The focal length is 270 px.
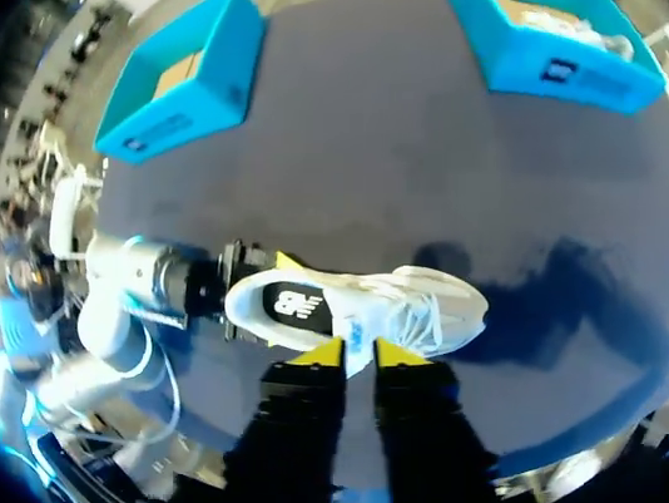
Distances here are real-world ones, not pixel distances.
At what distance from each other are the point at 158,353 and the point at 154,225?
25.8cm

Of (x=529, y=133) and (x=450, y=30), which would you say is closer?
(x=529, y=133)

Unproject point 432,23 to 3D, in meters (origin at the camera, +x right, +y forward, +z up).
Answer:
(0.167, 0.320, 0.416)

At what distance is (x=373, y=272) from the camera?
1.094ft

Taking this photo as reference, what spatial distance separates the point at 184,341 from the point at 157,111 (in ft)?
1.33

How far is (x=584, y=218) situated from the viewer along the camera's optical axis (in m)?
0.25

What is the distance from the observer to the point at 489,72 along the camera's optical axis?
0.27 metres

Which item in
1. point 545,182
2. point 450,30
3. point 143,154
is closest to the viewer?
point 545,182

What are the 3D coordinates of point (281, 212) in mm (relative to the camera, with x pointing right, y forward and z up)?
(-77, 373, 55)

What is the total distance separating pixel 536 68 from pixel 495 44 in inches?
2.72

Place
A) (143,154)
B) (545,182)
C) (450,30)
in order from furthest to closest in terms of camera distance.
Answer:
(143,154)
(450,30)
(545,182)

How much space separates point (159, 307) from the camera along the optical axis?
0.31 m

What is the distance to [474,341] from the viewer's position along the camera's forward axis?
29.3 cm

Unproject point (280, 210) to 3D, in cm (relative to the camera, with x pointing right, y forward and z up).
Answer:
(-7.9, 37.4, 5.9)

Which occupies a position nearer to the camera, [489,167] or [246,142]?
[489,167]

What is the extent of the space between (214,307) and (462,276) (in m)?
0.31

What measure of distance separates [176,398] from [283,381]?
0.53 m

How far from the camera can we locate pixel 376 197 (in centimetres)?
33.6

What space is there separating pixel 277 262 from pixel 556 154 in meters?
0.42

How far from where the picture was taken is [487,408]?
0.914ft

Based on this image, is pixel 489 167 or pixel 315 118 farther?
pixel 315 118

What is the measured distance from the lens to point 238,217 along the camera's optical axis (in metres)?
0.39

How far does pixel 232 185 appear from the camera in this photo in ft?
1.31
